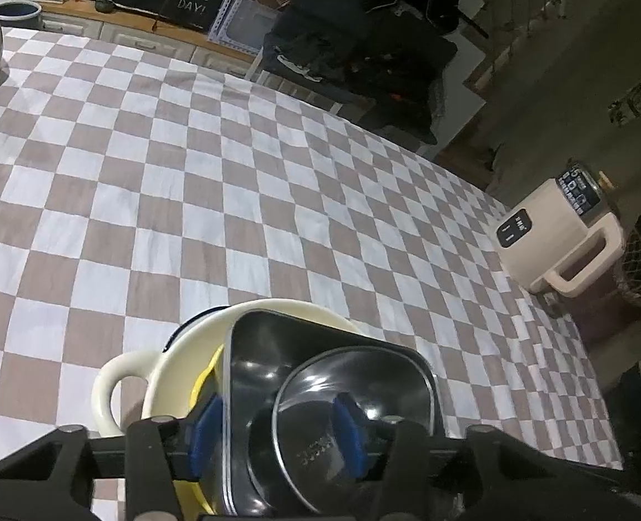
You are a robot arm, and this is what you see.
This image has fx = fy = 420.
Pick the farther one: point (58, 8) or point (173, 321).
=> point (58, 8)
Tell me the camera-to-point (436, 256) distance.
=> ~54.0 centimeters
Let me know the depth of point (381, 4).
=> ~160.1 centimeters
